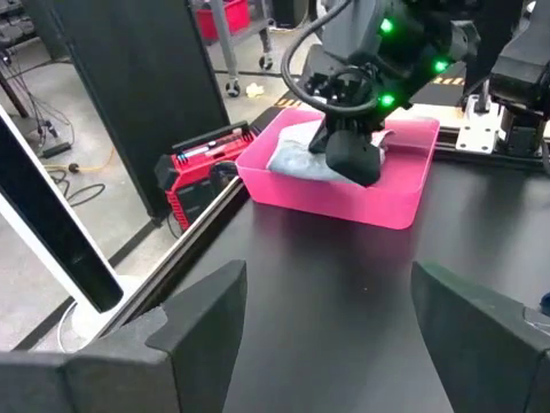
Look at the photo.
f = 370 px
quick check: pixel column 10, row 21 or pixel column 520, row 269 closer to cam?
=> Pretty sure it's pixel column 520, row 269.
quick check: pixel column 46, row 189 or pixel column 379, row 213 closer to cam?
=> Pixel column 379, row 213, it seems.
How much distance separates the camera from pixel column 463, row 260? No need to be exact.
=> Maybe 409 millimeters.
Depth estimate for pixel column 435, row 72, please. No need to be exact.
=> 344 millimeters, roughly.
how far away is pixel column 152, row 217 from the camera in this shot
No need to be exact.
=> Estimated at 1862 millimeters.
Give me the direct distance from pixel column 463, row 260 to pixel column 152, row 217. No need to be exact.
=> About 1664 millimeters apart.
